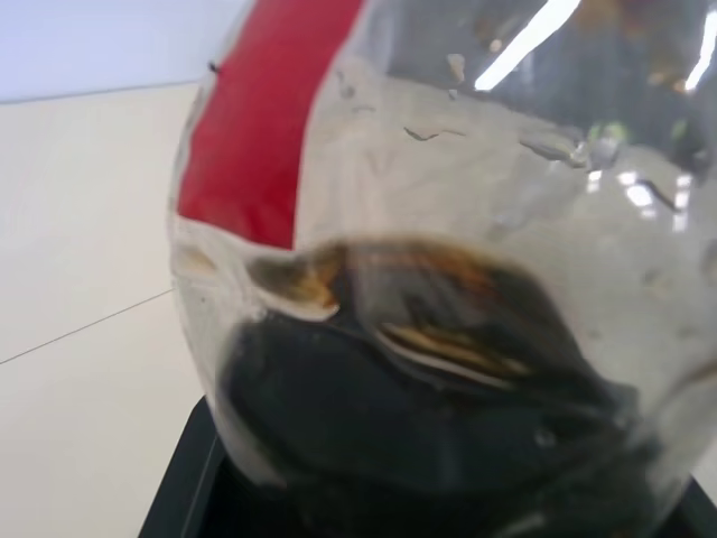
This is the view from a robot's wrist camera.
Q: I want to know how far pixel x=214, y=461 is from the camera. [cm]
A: 6.5 cm
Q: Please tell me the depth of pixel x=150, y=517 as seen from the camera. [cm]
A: 5.6 cm
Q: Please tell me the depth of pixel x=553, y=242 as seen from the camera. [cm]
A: 23.7 cm
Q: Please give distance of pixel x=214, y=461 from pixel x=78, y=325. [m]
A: 0.197 m
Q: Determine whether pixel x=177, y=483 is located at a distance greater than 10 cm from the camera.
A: Nope
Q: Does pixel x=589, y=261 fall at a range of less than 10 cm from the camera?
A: Nope
